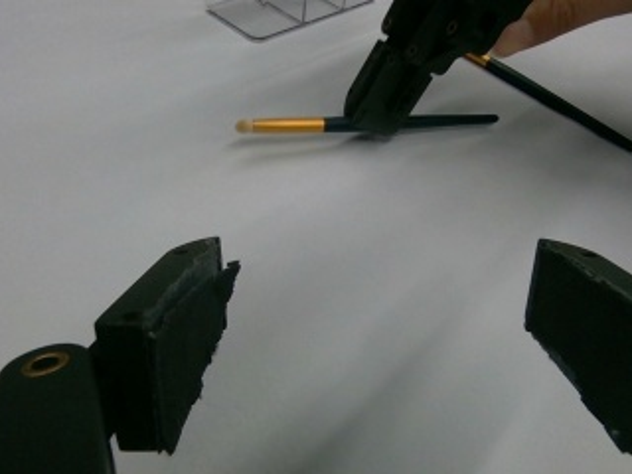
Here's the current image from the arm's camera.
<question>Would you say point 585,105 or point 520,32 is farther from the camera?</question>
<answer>Point 585,105 is further.</answer>
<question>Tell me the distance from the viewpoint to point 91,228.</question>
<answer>Looks like 18 centimeters.</answer>
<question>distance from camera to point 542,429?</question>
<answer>Its depth is about 15 centimeters.</answer>
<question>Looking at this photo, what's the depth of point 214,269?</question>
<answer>Maybe 9 centimeters.</answer>
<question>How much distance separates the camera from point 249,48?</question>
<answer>28 centimeters or so.</answer>
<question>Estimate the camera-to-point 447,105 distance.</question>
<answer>Around 26 centimeters.</answer>
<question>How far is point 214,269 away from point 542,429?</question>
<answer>About 13 centimeters.</answer>
